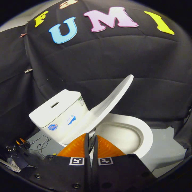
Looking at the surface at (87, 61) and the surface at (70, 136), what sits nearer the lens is the surface at (70, 136).
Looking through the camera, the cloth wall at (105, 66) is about 636 millimeters away.
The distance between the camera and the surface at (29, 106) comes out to 953 millimeters.
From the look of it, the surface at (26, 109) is 927 millimeters from the camera.
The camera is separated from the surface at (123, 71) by 598 millimeters.
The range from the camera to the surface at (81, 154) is 74 millimeters.
